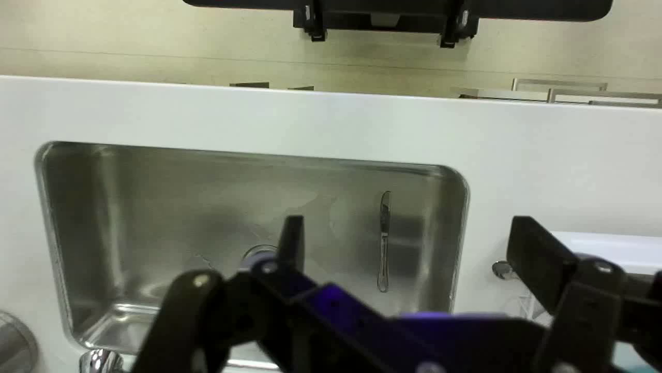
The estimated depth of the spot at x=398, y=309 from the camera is 83.4 centimetres.
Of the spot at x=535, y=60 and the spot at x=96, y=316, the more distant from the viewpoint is the spot at x=535, y=60.
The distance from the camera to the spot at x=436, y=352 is 7.5 centimetres.
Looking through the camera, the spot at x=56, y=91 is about 59.2 centimetres away.
